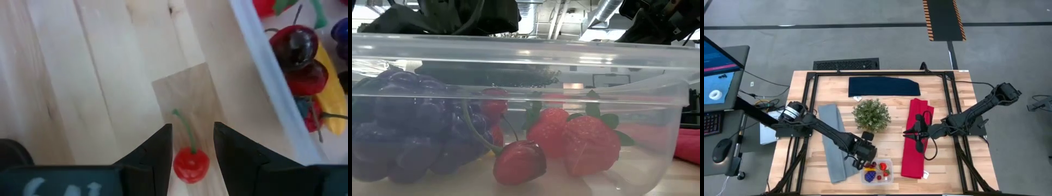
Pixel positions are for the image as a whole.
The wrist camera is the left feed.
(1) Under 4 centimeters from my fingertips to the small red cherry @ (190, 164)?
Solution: yes
